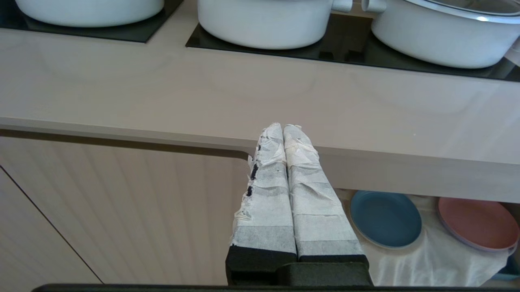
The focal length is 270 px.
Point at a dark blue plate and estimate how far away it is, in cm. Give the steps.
Position in the image: (385, 215)
Edges: (352, 217), (421, 223)
Size in pixels = √((421 - 352)² + (223 - 217)²) = 69 px
Real size ≈ 18.9 cm
Depth = focal length · real size / size in pixels = 270 · 18.9 / 69 = 74.0 cm
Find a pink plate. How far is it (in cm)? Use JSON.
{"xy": [479, 221], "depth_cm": 76.2}
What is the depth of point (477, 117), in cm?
46.8
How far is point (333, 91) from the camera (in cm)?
48.0
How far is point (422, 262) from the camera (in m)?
0.709
